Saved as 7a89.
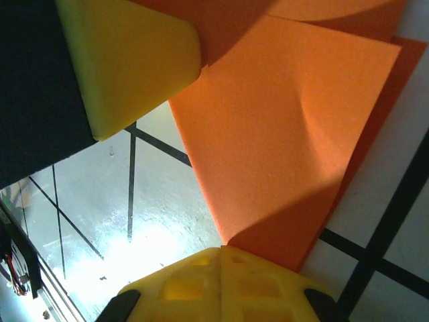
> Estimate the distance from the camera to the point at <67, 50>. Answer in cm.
5.6
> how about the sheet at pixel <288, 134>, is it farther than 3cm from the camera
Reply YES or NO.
YES
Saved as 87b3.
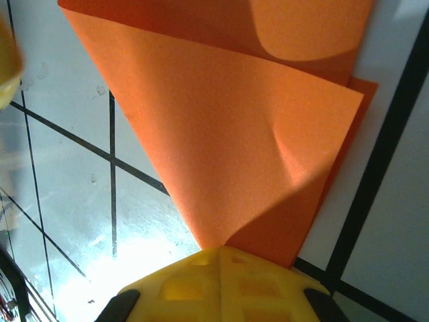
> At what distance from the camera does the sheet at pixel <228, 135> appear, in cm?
7.6
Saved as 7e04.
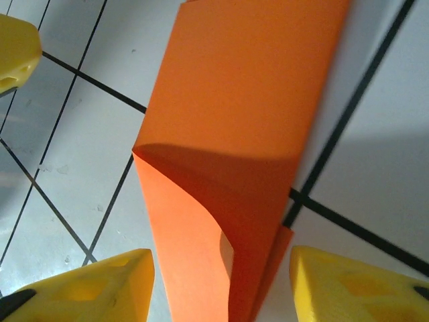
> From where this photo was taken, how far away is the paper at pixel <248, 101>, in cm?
12.4
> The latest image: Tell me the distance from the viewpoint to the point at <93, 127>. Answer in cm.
18.9
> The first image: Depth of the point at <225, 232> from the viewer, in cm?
9.2
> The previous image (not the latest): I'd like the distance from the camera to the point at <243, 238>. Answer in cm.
8.3
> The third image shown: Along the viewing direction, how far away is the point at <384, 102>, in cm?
9.6
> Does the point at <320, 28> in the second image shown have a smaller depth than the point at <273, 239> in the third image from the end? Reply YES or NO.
YES
